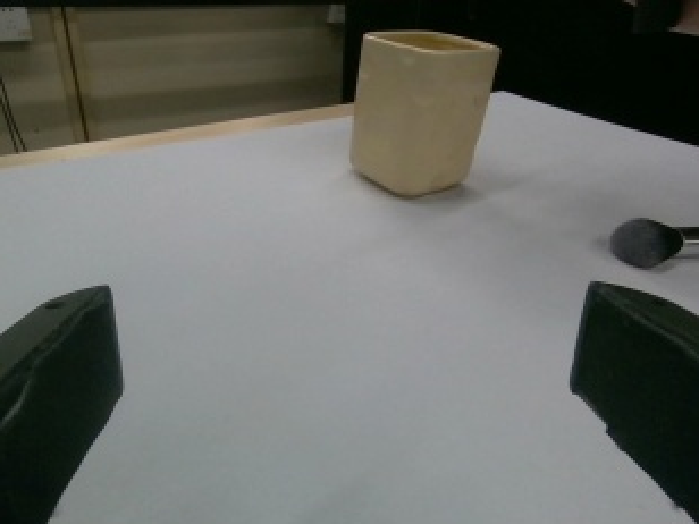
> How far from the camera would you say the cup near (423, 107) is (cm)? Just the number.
34.1
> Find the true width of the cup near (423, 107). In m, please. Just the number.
0.096
